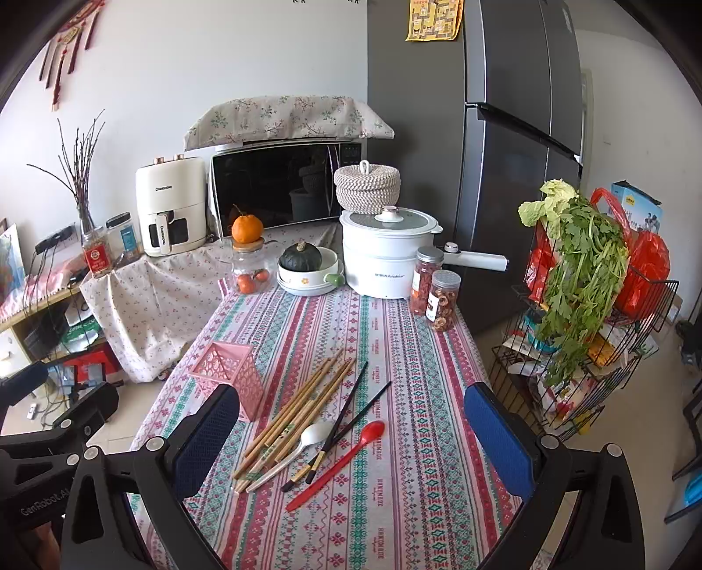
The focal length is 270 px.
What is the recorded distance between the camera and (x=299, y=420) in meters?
0.368

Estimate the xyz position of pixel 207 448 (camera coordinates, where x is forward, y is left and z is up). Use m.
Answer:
(0.077, 0.052, -0.050)

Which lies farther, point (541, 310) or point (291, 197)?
point (291, 197)

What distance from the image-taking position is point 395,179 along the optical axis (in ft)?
1.921

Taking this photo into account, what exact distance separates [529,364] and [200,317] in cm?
96.0

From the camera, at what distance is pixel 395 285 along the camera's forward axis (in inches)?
23.81

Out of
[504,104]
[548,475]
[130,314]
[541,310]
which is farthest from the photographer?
[130,314]

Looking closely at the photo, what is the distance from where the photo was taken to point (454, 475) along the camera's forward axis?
28.7cm

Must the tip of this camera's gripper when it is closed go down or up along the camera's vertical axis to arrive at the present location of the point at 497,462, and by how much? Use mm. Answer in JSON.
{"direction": "down", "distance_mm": 17}

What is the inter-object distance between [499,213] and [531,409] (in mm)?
551

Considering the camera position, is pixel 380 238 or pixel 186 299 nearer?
pixel 380 238

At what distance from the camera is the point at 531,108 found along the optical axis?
52.7 centimetres

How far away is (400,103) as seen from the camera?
28.67 inches

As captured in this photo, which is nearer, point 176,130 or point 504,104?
point 504,104

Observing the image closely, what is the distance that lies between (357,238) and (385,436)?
0.404m

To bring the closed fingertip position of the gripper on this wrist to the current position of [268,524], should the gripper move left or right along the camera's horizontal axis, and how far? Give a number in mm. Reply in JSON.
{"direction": "left", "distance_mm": 101}

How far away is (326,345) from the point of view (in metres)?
0.517

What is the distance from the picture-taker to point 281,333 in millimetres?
541

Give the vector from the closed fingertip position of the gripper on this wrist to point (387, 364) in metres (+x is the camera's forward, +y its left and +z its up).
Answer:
(0.348, -0.061, -0.064)

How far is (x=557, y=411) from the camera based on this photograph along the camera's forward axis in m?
0.402

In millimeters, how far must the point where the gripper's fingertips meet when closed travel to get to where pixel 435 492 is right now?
260

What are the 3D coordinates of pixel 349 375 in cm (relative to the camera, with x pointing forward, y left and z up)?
(45.7, 0.7, -11.5)

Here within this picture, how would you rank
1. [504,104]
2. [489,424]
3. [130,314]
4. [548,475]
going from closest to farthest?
[548,475]
[489,424]
[504,104]
[130,314]

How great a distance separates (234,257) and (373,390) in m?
0.470

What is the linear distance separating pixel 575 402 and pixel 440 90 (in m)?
0.857

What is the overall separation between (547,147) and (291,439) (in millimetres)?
1133

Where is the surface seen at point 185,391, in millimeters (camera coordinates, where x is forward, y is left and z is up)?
(398, 297, -148)
